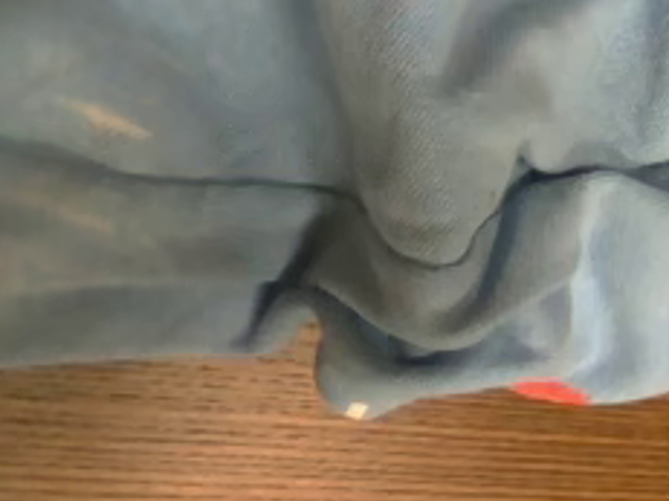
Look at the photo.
the spot at pixel (609, 293) observed depth: 184 millimetres
the spot at pixel (618, 218) depth value: 173 millimetres
greater camera distance (the spot at pixel (658, 317), the spot at pixel (606, 476)): the spot at pixel (606, 476)
depth of the spot at pixel (398, 389): 175 millimetres
